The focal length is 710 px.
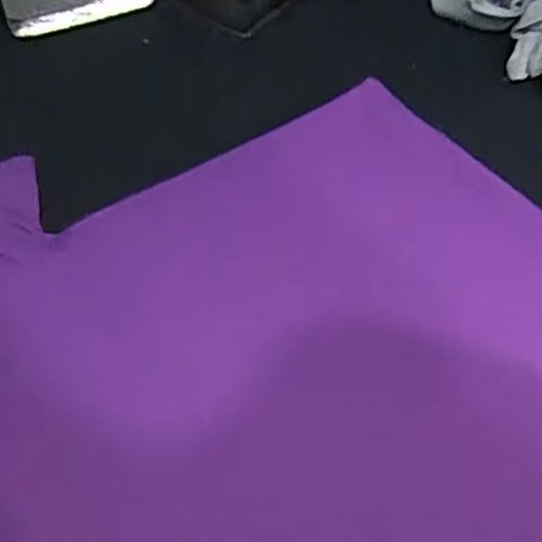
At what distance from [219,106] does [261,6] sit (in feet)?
0.48

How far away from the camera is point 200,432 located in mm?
657

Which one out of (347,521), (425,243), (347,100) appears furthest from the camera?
(347,100)

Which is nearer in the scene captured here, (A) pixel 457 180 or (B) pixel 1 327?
(B) pixel 1 327

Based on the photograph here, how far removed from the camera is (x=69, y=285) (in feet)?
2.33

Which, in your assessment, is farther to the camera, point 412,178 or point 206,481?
point 412,178

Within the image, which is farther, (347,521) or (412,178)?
(412,178)

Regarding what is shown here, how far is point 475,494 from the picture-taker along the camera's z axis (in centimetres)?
64.9

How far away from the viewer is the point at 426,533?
2.030 feet

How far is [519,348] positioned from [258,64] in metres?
0.53

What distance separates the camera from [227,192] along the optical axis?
0.80m

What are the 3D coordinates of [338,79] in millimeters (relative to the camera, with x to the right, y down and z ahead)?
(91, -264, 1049)

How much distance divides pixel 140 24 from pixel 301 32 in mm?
218

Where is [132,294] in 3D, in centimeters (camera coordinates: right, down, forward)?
(-14.3, 2.5, 72.2)

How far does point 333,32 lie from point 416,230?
13.54 inches

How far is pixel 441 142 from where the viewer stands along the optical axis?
0.87m

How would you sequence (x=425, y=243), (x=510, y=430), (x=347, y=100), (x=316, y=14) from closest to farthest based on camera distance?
(x=510, y=430) → (x=425, y=243) → (x=347, y=100) → (x=316, y=14)

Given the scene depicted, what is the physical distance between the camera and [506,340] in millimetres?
742

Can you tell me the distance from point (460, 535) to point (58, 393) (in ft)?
1.26

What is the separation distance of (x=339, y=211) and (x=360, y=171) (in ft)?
0.18

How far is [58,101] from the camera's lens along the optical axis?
104.7 centimetres

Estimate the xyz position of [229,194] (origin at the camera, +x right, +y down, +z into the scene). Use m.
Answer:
(-0.047, -0.082, 0.795)

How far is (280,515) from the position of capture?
620 millimetres
